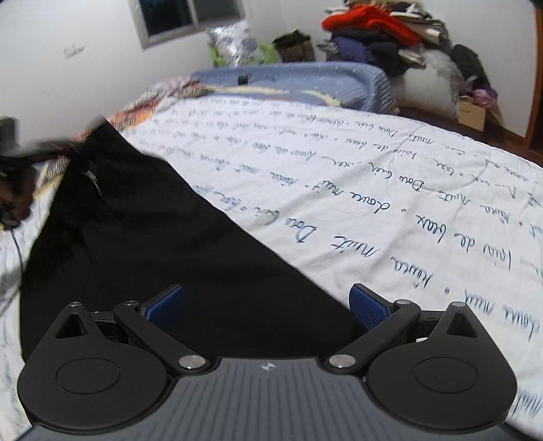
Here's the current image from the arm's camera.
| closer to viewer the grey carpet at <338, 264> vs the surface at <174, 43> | not in the image |
